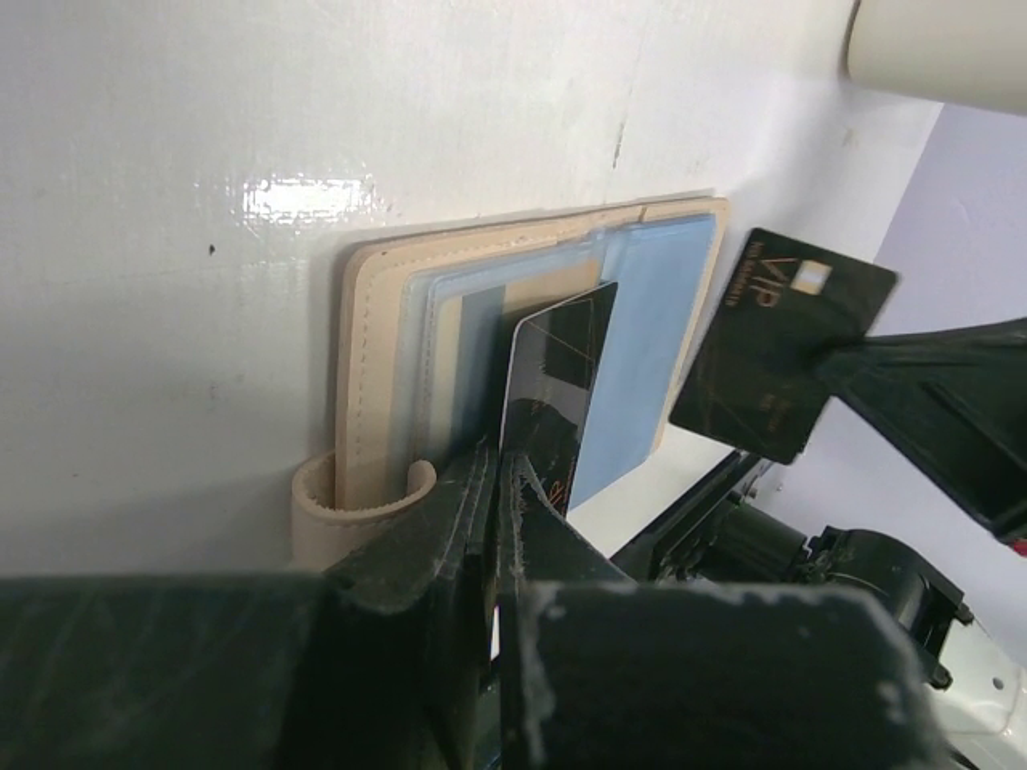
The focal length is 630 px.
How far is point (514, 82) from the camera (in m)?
0.121
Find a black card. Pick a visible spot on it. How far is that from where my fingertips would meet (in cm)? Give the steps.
Where the fingertips would meet: at (501, 459), depth: about 15.0 cm
Black card: at (796, 300), depth: about 23.7 cm
Ahead = object depth - fingertip depth = 23.7 - 15.0 = 8.7 cm
Right of the fingertips: about 10.9 cm
Down from the fingertips: about -5.0 cm
Distance = sqrt(ahead^2 + right^2 + down^2) = sqrt(8.7^2 + 10.9^2 + (-5.0)^2) = 14.8 cm
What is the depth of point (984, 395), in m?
0.220
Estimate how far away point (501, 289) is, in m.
0.136
